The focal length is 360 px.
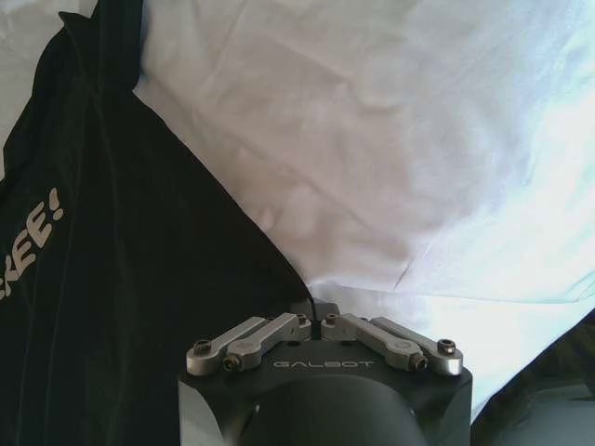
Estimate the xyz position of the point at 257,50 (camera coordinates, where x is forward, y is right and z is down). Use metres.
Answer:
(0.269, -0.027, -0.131)

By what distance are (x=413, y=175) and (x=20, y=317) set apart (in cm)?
42.2

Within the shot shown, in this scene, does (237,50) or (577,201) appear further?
(237,50)

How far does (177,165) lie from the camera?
0.938 feet

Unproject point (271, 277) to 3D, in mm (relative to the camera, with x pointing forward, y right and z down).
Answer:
(236, -15, 33)

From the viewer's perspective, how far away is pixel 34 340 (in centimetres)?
36.2

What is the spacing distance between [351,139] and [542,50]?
0.11m

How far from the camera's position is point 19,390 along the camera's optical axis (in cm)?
36.2

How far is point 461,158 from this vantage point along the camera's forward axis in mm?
207

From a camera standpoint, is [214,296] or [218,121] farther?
[218,121]

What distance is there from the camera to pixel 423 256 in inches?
8.46

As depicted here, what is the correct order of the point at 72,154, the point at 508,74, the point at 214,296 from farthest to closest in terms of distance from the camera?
the point at 72,154
the point at 214,296
the point at 508,74

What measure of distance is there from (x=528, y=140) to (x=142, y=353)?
28.4cm

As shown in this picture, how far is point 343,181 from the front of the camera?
0.755 ft

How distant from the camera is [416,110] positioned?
0.21m

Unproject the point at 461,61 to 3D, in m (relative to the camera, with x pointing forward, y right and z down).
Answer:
(0.204, 0.095, -0.093)

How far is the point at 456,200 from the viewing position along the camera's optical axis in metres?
0.21

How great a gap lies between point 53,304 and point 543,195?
1.390ft

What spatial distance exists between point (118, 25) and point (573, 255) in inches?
16.05

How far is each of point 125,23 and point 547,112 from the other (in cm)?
34.9

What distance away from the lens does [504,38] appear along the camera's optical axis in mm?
198

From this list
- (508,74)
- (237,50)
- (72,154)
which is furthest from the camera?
(72,154)

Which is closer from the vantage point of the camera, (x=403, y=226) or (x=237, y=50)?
(x=403, y=226)
